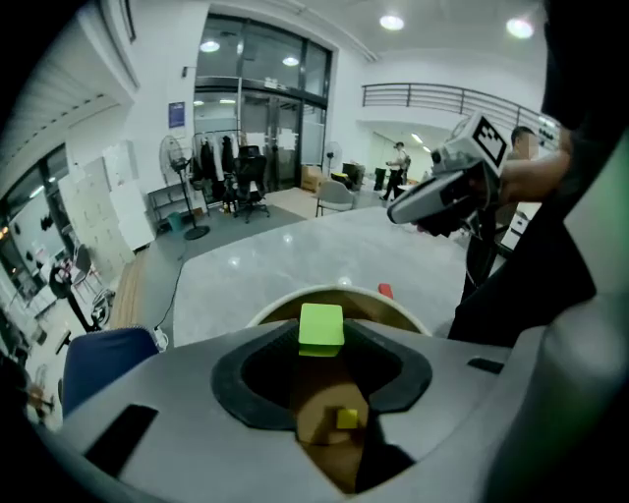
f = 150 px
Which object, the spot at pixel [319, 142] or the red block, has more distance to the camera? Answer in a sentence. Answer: The spot at pixel [319, 142] is deeper.
